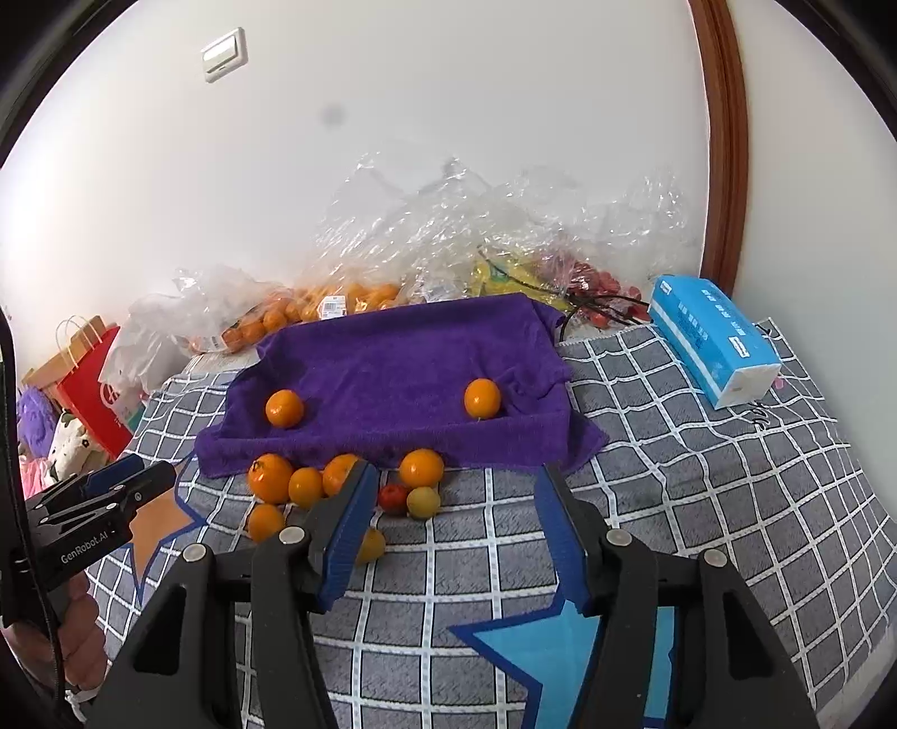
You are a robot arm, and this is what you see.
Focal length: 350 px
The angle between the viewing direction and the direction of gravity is 54 deg.
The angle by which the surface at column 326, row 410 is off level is 1 deg.
